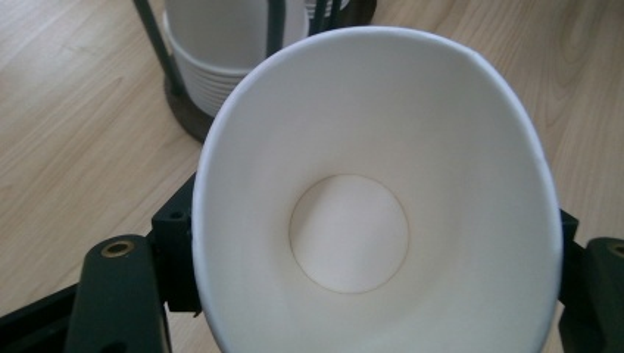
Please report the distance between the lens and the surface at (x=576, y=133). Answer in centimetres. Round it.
That's 25 cm.
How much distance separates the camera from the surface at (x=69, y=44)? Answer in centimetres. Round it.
That's 22 cm.
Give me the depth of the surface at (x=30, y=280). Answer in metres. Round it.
0.17 m, roughly.
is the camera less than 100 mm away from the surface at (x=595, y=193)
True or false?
False.
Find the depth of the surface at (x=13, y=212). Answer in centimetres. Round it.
Estimated at 18 cm.
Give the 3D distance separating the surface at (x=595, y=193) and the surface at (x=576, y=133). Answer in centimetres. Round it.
I'd say 5 cm.
